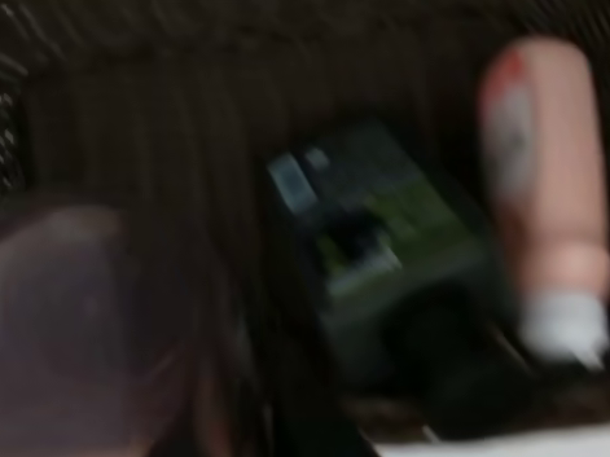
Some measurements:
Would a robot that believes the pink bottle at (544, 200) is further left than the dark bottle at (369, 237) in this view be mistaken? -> yes
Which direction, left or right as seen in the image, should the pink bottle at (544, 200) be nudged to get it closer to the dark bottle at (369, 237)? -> left
